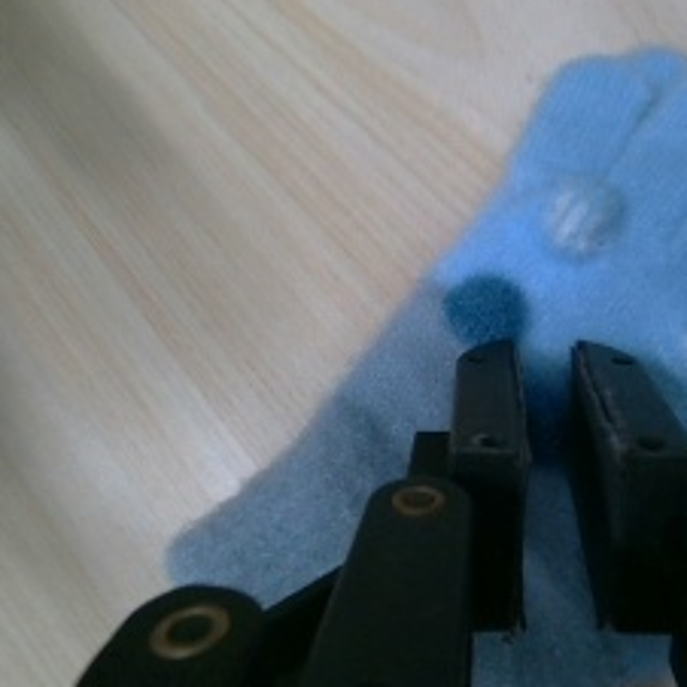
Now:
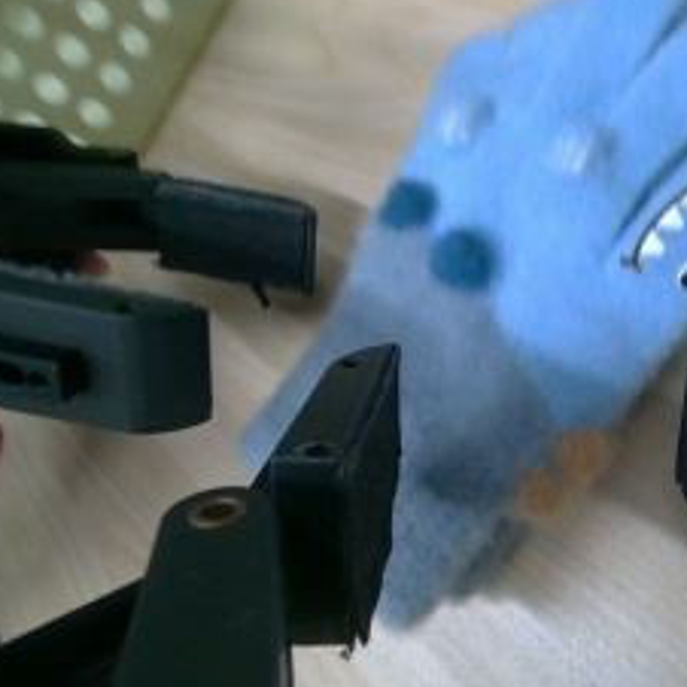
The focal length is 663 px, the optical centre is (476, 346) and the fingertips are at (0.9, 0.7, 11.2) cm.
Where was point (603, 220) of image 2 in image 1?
out of view
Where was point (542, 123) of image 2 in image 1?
[682, 271]
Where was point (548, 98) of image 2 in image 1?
out of view
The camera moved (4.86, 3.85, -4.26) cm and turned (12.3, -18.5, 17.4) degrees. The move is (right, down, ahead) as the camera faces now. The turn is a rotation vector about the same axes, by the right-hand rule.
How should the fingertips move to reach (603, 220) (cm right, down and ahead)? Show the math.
Match in image 1: out of view, so can't triangulate
Depth ≈ 12.4 cm
Right of the camera = (x - centre x) * depth / focal length = (603 - 476) * 12.4 / 663 = 2.4 cm
Down from the camera = (y - centre y) * depth / focal length = (220 - 346) * 12.4 / 663 = -2.4 cm
Offset = (right, down, depth) - fingertips = (2.4, -2.4, 12.4) - (0.9, 0.7, 11.2) = (1.5, -3.1, 1.2) cm
Between the fingers? no
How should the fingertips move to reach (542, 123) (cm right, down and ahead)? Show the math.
Match in image 1: (682, 271)
Lens distortion: small
Without the rotation = (682, 271) rotated by (-12.3, 18.5, -17.4) degrees = (929, 309)
Parallax in x = 929 - 542 = 387 px
Pixels from centre = 929 - 476 = 453 px
Depth = (focal length * move right - pixels from centre * move ahead) / parallax = (663 * 4.86 - 453 * (-4.26)) / 387 = (3222.18 - (-1929.78)) / 387 = 5151.96 / 387 = 13.3 cm
Right of the camera = (x - centre x) * depth / focal length = (542 - 476) * 13.3 / 663 = 1.3 cm
Down from the camera = (y - centre y) * depth / focal length = (123 - 346) * 13.3 / 663 = -4.5 cm
Offset = (right, down, depth) - fingertips = (1.3, -4.5, 13.3) - (0.9, 0.7, 11.2) = (0.4, -5.2, 2.1) cm
Between the fingers? no
